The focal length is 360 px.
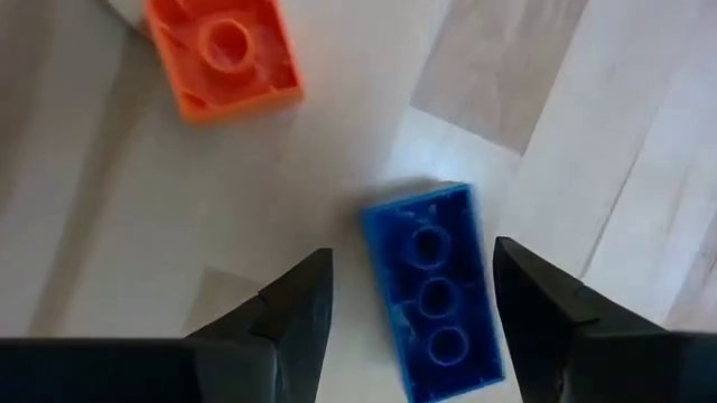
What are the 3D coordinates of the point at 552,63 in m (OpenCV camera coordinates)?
(0.067, -0.049, 0.127)

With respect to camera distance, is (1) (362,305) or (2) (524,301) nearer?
(2) (524,301)

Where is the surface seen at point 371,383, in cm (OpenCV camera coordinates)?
(0.3, 6.5, 13.1)

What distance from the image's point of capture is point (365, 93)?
4.69 inches

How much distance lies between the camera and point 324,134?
0.390ft

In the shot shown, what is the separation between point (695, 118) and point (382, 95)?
0.401 ft

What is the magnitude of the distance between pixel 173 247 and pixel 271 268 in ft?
0.104

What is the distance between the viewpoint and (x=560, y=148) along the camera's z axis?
0.131 m

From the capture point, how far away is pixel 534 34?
12.5 cm

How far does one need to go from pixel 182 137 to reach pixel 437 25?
0.090 meters

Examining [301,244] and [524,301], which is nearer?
[524,301]

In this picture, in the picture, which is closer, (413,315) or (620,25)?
(413,315)

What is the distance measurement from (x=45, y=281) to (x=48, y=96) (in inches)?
2.22

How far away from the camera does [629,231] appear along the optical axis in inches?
5.48

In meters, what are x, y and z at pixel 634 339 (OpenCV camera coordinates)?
(0.035, 0.018, 0.046)

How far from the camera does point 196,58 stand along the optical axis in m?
0.090

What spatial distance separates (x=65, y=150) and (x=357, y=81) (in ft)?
0.301

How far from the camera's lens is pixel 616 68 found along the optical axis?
0.430 feet

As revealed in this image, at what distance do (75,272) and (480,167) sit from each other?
0.136 metres

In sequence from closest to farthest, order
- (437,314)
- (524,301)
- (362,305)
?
(524,301) → (437,314) → (362,305)

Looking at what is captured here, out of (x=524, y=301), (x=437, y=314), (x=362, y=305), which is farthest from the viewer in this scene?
(x=362, y=305)

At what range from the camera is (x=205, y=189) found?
0.378ft

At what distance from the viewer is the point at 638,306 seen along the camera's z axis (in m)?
0.143
